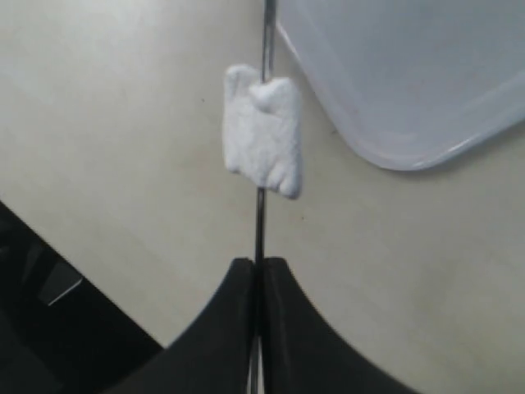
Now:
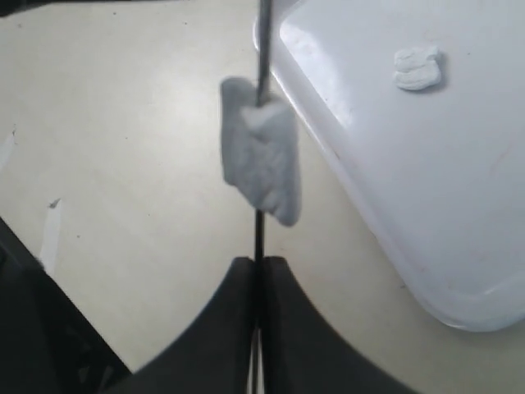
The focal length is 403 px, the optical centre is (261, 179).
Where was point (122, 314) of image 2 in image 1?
[29, 198]
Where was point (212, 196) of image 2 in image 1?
[121, 59]
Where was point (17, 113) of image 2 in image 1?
out of view
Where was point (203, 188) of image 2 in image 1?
[110, 49]
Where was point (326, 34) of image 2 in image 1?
out of view
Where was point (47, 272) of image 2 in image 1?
out of view
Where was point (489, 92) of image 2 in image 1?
out of view
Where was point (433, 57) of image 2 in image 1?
out of view
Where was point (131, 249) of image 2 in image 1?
[33, 126]
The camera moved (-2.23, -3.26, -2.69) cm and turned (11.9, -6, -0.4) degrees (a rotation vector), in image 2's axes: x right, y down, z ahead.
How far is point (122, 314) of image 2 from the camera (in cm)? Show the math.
Match in image 1: (29, 198)
Lens distortion: small
Corrected for the turn = (29, 198) rotated by (-11.9, 6, 0.4) degrees = (76, 279)
Shift in x = 76 - 122 = -46 px
Pixels from centre = 76 - 261 = -185 px
Depth = (focal length × move right - pixels from centre × move ahead) / shift = (403 × (-2.23) - (-185) × (-2.69)) / (-46) = (-898.69 - 497.65) / (-46) = -1396.34 / (-46) = 30.4 cm
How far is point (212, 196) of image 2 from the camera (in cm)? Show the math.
Match in image 1: (121, 59)
Lens distortion: small
Corrected for the turn = (121, 59) rotated by (-11.9, 6, 0.4) degrees = (172, 147)
Shift in y = 147 - 196 = -49 px
Pixels from centre = 147 - 179 = -32 px
Depth = (focal length × move down - pixels from centre × move ahead) / shift = (403 × (-3.26) - (-32) × (-2.69)) / (-49) = (-1313.78 - 86.08) / (-49) = -1399.86 / (-49) = 28.6 cm
